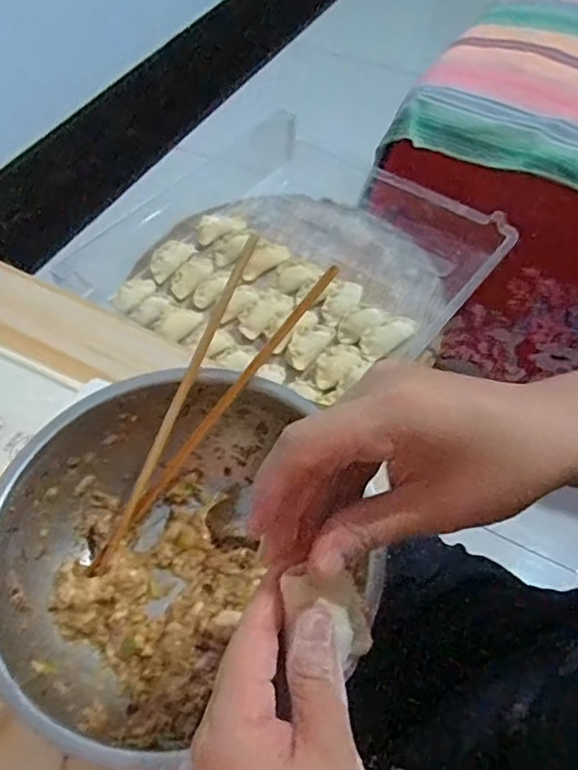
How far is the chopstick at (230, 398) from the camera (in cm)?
41.6
